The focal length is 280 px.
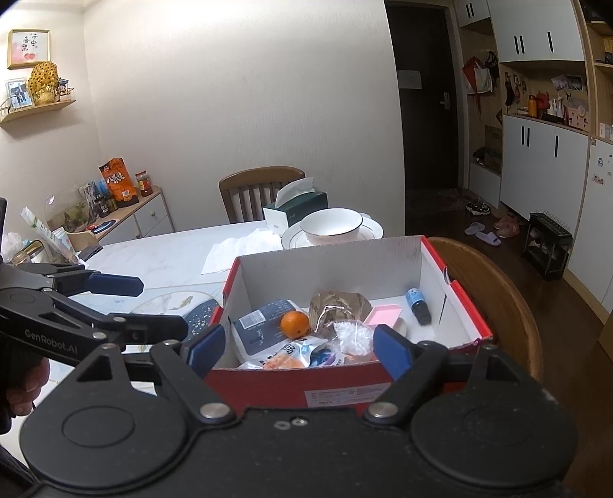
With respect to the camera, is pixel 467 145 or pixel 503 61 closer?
pixel 503 61

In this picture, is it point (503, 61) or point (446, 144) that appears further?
point (446, 144)

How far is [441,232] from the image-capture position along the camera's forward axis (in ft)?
7.043

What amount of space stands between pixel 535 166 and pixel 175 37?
2467mm

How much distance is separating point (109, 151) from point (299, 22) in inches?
49.56

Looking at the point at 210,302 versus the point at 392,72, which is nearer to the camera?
the point at 210,302

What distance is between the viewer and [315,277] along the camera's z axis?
0.432m

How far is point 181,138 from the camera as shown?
129.7 centimetres

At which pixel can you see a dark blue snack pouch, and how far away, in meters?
(264, 321), 0.360 meters

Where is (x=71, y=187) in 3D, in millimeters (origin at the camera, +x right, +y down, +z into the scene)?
(-1122, -364, 1032)

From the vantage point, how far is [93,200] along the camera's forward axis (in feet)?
3.831

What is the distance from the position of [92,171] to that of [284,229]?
4.359 feet

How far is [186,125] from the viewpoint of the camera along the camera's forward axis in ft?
4.140

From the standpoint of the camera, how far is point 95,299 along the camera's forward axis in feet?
1.916

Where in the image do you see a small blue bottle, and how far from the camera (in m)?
[417, 304], 0.392 m

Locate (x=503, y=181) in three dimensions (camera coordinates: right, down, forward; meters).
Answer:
(1.820, -0.726, 2.009)

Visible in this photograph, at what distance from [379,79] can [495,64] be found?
206.0 centimetres

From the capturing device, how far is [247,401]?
10.42 inches

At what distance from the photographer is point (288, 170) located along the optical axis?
1.283 m
